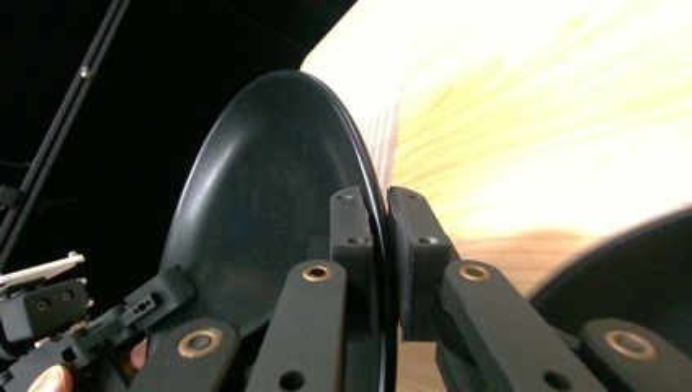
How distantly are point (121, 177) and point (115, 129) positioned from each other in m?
0.140

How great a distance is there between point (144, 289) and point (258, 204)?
0.298ft

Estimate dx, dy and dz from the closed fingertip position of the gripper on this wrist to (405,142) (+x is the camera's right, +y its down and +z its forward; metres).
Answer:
(0.040, -0.050, 0.178)

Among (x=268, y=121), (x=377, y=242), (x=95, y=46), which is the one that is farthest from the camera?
(x=95, y=46)

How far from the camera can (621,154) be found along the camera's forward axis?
15.2cm

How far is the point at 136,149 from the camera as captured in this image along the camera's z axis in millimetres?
1075

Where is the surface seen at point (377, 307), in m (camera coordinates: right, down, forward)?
(0.008, 0.027, 0.085)

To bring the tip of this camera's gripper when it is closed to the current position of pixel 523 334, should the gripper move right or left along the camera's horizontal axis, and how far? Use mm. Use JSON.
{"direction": "right", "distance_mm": 18}

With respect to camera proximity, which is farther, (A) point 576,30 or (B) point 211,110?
(B) point 211,110

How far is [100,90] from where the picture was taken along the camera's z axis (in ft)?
3.290

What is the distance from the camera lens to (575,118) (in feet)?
0.572

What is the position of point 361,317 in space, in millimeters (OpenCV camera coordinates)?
(4, 27, 78)

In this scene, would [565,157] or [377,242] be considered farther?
[565,157]

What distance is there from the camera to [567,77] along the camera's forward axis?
18.5 cm

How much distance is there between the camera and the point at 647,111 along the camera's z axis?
0.149 m

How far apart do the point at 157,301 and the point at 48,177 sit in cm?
99.3

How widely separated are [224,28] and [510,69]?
1.192 m

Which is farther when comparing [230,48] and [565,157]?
[230,48]

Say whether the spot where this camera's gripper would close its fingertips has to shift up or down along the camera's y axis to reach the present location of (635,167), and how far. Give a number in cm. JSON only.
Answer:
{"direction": "up", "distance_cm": 1.8}

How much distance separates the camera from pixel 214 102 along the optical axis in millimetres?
1191

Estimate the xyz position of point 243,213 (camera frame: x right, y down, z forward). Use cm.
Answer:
(-5.9, 1.0, 20.8)

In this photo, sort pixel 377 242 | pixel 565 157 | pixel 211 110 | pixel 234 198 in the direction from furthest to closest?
pixel 211 110, pixel 234 198, pixel 565 157, pixel 377 242

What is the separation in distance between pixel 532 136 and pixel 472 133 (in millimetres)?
44

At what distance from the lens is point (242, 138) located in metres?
0.220

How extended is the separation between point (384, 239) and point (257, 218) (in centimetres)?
12.3

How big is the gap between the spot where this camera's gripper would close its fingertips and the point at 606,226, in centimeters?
10.8

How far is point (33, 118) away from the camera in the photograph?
0.922 meters
